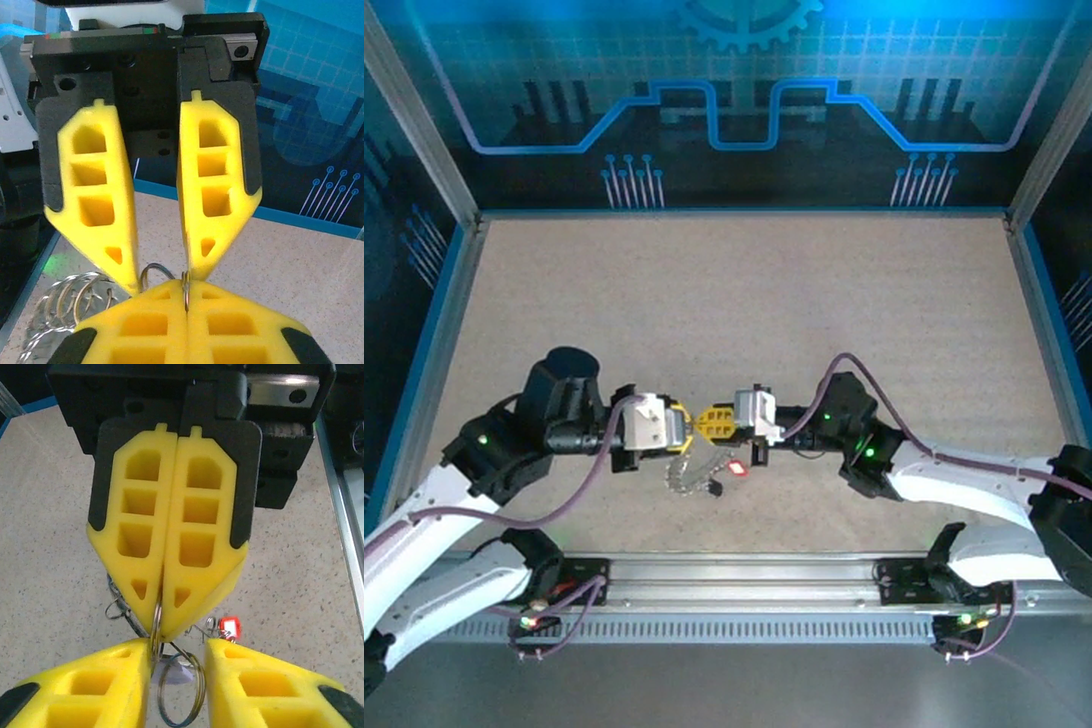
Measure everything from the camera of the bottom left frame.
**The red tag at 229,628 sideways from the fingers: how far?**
0.055 meters to the right.

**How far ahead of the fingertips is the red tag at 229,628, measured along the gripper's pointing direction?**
~0.176 meters.

